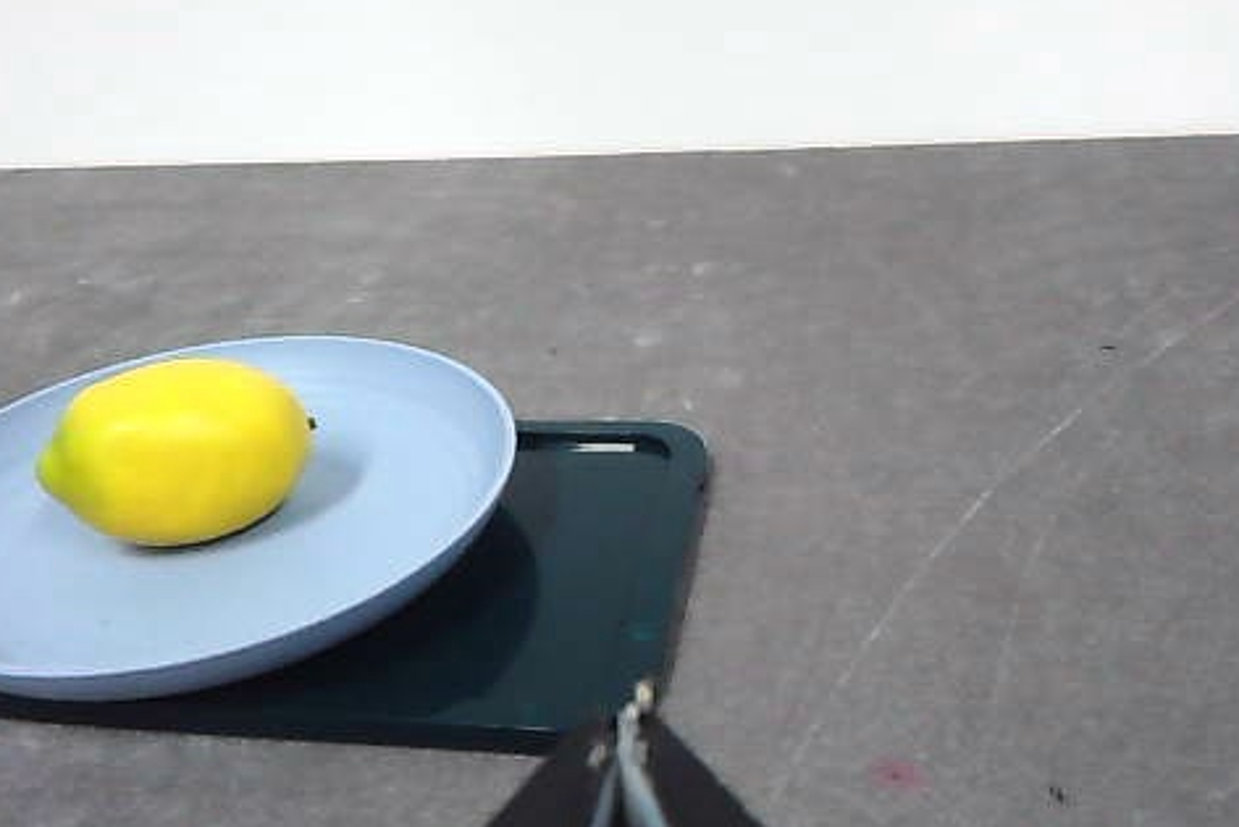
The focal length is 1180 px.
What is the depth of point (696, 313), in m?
0.525
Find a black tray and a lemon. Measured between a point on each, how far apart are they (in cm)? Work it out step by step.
Black tray: at (555, 613), depth ≈ 34.2 cm
Lemon: at (182, 450), depth ≈ 34.2 cm
Gap across the image ≈ 11.7 cm
Depth gap = 34.2 - 34.2 = 0.0 cm
Total distance = √(gap across the image² + depth gap²) = √(11.7² + 0.0²) = 11.7 cm
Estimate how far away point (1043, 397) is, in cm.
43.7
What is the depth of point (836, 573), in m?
0.356
